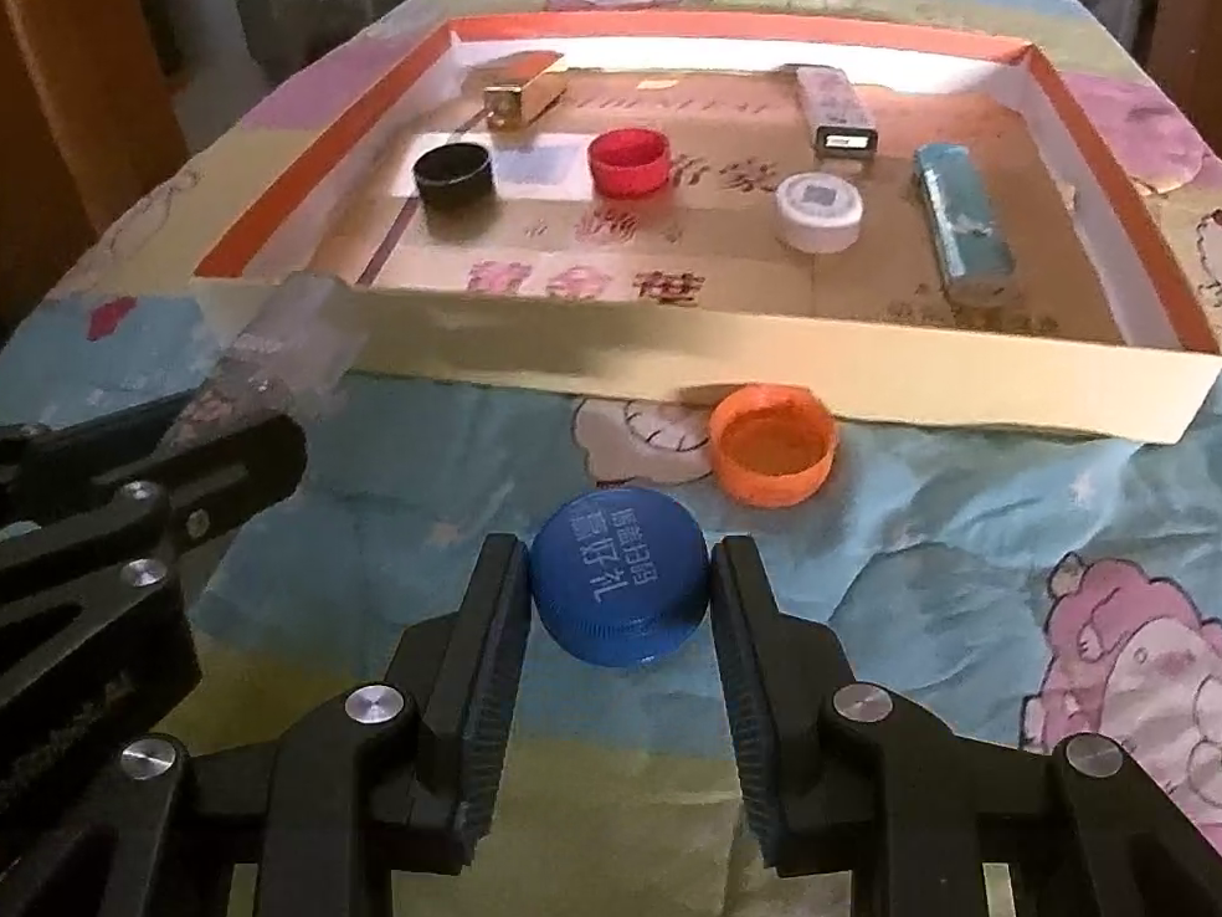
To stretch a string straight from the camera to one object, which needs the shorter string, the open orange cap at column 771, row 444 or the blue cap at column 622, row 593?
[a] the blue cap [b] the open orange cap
[a] the blue cap
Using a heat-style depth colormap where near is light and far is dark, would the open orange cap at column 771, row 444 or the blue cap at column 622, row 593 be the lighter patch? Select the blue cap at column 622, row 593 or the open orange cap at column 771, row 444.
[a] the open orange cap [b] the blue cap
[b] the blue cap
